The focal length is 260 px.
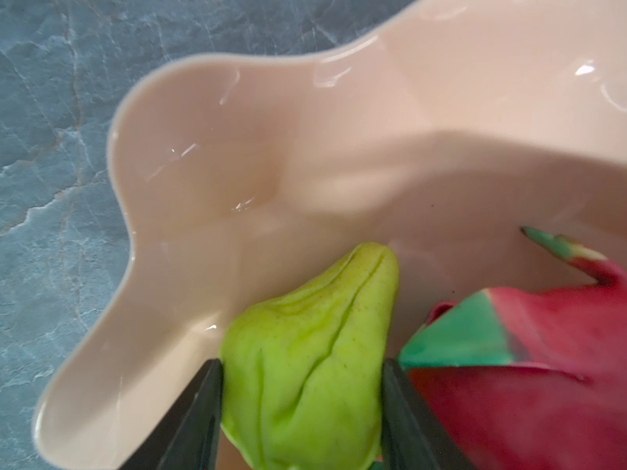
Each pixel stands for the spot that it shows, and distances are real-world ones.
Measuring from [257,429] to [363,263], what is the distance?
60 millimetres

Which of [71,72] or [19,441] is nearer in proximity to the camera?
[71,72]

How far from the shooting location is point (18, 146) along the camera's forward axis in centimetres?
11.3

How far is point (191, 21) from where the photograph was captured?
0.11 m

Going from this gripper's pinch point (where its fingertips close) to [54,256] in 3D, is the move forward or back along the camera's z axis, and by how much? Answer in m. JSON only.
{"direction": "forward", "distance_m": 0.034}

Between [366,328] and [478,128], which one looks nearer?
[478,128]

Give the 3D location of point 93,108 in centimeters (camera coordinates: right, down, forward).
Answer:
(-10.0, -5.4, 11.2)

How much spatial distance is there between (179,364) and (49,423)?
0.132ft

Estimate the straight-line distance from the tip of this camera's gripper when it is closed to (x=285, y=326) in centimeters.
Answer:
2.1

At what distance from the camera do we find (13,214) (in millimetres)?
121

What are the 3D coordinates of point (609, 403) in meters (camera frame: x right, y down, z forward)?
(0.069, 0.037, 0.067)

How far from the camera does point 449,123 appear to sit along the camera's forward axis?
6.9cm

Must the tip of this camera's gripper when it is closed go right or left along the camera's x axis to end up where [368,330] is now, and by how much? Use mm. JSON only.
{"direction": "right", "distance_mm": 25}

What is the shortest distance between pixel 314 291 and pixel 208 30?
0.11 metres

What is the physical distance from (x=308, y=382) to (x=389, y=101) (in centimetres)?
8.0

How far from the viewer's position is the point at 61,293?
135 millimetres

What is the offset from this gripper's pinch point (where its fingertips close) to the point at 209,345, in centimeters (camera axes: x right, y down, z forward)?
(-4.1, -0.1, 2.3)

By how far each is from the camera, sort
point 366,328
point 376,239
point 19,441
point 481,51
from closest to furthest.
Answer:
point 481,51 < point 366,328 < point 376,239 < point 19,441

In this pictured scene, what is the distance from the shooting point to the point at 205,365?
0.09 m

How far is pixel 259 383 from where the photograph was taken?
3.24 inches

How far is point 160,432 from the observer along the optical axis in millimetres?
61

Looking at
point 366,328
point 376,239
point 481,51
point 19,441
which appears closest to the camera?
point 481,51

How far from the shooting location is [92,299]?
0.14 meters

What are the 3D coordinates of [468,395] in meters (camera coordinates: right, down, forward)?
(0.045, 0.044, 0.081)

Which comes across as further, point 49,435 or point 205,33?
point 205,33

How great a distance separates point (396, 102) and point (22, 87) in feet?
0.52

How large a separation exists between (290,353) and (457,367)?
5.3 cm
